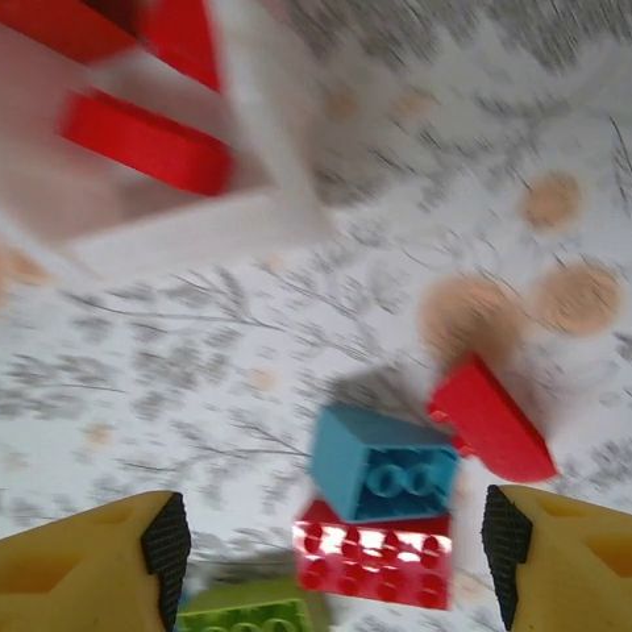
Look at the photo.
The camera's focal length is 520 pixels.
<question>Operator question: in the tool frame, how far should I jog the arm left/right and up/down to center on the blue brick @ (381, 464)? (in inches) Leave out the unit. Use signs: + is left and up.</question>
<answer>(-0.8, -2.4)</answer>
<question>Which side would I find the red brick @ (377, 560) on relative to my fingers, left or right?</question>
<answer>right</answer>
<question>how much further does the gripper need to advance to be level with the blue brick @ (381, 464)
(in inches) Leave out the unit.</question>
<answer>3.3</answer>
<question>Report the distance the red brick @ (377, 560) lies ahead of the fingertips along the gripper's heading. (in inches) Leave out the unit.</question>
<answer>2.9</answer>
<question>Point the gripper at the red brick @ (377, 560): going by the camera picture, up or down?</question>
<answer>down</answer>
